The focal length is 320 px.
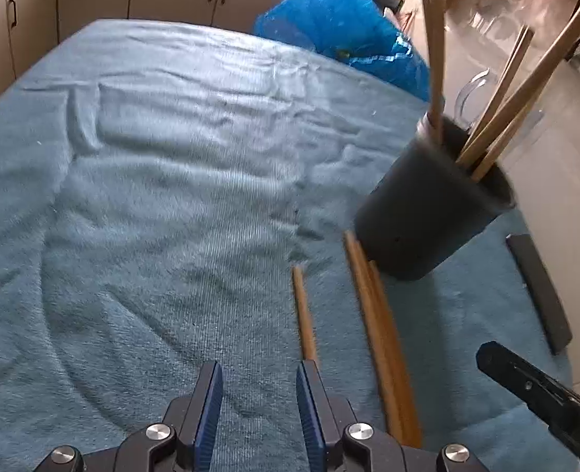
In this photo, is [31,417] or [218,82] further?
[218,82]

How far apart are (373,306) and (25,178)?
25.7cm

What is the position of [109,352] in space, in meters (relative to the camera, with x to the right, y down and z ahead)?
(-0.088, 0.055, 0.132)

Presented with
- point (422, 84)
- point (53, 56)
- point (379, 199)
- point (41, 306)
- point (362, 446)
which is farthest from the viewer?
point (422, 84)

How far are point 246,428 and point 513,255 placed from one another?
370mm

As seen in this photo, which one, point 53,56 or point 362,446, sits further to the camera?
point 53,56

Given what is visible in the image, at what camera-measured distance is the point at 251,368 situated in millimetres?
155

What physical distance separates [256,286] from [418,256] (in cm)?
11.2

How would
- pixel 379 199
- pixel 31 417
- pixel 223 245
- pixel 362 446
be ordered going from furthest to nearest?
1. pixel 379 199
2. pixel 223 245
3. pixel 31 417
4. pixel 362 446

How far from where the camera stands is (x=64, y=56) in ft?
0.883

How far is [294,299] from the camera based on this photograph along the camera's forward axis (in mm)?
189

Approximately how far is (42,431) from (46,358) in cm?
3.8

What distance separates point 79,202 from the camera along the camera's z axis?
0.173 meters

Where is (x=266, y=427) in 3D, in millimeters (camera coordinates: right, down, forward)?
(-10, 94, 139)

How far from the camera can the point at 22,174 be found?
6.63 inches

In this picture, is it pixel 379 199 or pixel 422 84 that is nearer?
pixel 379 199

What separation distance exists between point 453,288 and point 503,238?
0.554 ft

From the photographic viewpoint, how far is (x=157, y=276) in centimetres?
16.5

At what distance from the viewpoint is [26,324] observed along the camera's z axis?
0.396 feet

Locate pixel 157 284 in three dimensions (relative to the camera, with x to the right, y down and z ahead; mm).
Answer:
(-72, 25, 163)

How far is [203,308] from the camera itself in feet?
0.542

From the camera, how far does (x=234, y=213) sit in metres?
0.210

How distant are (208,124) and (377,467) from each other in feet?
0.866
